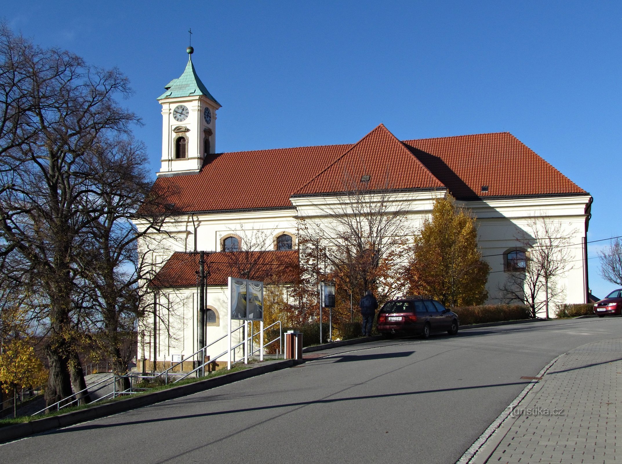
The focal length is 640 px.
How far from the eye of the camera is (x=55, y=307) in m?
24.0

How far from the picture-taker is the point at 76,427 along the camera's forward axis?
8.96 m

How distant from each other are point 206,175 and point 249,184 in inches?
182

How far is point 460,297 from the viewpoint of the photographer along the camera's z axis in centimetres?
3753

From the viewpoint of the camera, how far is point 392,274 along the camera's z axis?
107ft

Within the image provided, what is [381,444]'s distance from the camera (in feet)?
24.6

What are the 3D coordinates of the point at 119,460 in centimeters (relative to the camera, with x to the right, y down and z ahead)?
(-209, 249, 701)

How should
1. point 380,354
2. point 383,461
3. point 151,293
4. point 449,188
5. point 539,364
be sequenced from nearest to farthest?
point 383,461 → point 539,364 → point 380,354 → point 151,293 → point 449,188

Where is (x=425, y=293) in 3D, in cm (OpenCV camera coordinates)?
(617, 328, 3453)

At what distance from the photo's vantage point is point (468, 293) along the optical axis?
3809cm

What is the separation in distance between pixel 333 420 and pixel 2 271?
1801 cm

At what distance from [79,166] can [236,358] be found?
15.7 metres

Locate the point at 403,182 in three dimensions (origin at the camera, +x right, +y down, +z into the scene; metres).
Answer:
(5.80, -3.07, 40.06)

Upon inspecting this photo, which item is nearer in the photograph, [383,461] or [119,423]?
[383,461]

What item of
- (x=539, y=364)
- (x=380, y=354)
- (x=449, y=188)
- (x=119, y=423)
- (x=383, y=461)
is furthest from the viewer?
(x=449, y=188)

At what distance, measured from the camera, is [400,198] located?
127 feet

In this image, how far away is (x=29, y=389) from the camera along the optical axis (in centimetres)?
4669

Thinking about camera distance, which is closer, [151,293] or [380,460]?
[380,460]

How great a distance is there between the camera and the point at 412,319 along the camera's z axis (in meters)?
22.4

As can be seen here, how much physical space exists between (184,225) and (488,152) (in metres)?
24.0

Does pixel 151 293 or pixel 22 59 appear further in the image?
pixel 151 293

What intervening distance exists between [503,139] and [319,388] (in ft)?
136

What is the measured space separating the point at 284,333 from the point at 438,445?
38.9ft
